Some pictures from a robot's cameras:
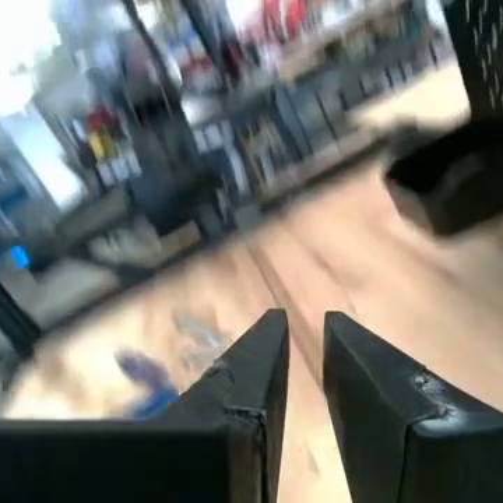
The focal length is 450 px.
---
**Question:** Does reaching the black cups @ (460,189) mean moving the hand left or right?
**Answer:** right

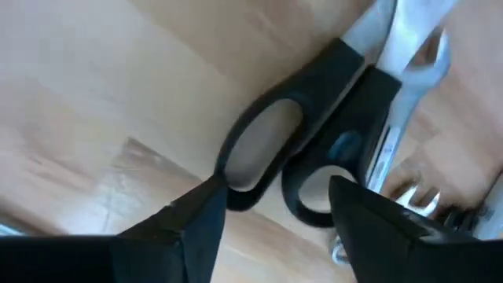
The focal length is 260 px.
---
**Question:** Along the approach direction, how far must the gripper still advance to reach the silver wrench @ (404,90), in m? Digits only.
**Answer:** 0.005

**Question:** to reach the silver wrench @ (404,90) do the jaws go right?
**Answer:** yes

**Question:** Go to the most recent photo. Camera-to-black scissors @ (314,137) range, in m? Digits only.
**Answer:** 0.104

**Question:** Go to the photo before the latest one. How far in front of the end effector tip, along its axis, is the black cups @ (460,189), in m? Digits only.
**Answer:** 0.226

